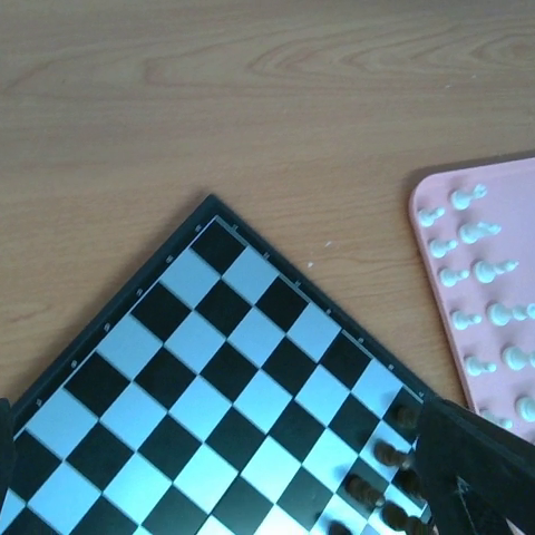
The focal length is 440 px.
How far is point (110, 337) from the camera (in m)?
0.291
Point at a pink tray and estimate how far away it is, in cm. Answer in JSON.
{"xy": [526, 200], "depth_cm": 40.7}
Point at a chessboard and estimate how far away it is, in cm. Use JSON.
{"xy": [222, 404], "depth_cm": 29.8}
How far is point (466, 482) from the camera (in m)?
0.077
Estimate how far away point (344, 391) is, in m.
0.319
